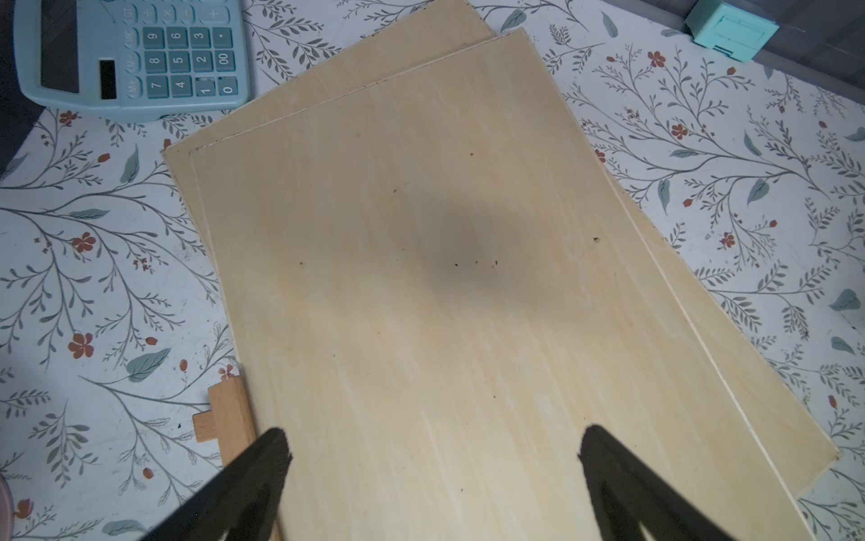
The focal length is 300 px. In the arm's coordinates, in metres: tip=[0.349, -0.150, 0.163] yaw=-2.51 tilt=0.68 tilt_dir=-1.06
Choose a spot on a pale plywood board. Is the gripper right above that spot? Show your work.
Pale plywood board: pixel (444, 290)
Where the gripper would land: (416, 387)
Offset right in the picture ≈ 0.019 m
Offset up in the picture ≈ 0.060 m
Picture right, in the arm's axes = (cos(yaw), sin(yaw)) = (cos(-2.51), sin(-2.51)) = (-0.807, -0.590)
Picture up, in the arm's axes = (-sin(yaw), cos(yaw)) = (0.590, -0.807)
Move = offset right × picture right + offset up × picture up = 0.019 × (-0.807, -0.590) + 0.060 × (0.590, -0.807) = (0.020, -0.060) m
Target = tip + move = (0.349, -0.150) + (0.020, -0.060) = (0.369, -0.210) m
Length of the move = √(0.020² + (-0.060)²) = 0.063 m
Lined up (within 0.02 m)? 0.063 ≥ 0.02, so no
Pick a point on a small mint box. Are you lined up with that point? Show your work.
Small mint box: pixel (729, 30)
Where the gripper would land: (416, 387)
Offset right in the picture ≈ 0.302 m
Offset up in the picture ≈ 0.303 m
Picture right, in the arm's axes = (cos(yaw), sin(yaw)) = (cos(-2.51), sin(-2.51)) = (-0.807, -0.590)
Picture up, in the arm's axes = (-sin(yaw), cos(yaw)) = (0.590, -0.807)
Move = offset right × picture right + offset up × picture up = 0.302 × (-0.807, -0.590) + 0.303 × (0.590, -0.807) = (-0.065, -0.423) m
Target = tip + move = (0.349, -0.150) + (-0.065, -0.423) = (0.284, -0.573) m
Length of the move = √((-0.065)² + (-0.423)²) = 0.428 m
Lined up (within 0.02 m)? 0.428 ≥ 0.02, so no
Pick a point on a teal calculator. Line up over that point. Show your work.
Teal calculator: pixel (130, 51)
Where the gripper would land: (416, 387)
Offset right in the picture ≈ -0.238 m
Offset up in the picture ≈ 0.247 m
Picture right, in the arm's axes = (cos(yaw), sin(yaw)) = (cos(-2.51), sin(-2.51)) = (-0.807, -0.590)
Picture up, in the arm's axes = (-sin(yaw), cos(yaw)) = (0.590, -0.807)
Move = offset right × picture right + offset up × picture up = -0.238 × (-0.807, -0.590) + 0.247 × (0.590, -0.807) = (0.338, -0.059) m
Target = tip + move = (0.349, -0.150) + (0.338, -0.059) = (0.687, -0.209) m
Length of the move = √(0.338² + (-0.059)²) = 0.343 m
Already lined up (within 0.02 m)? 0.343 ≥ 0.02, so no
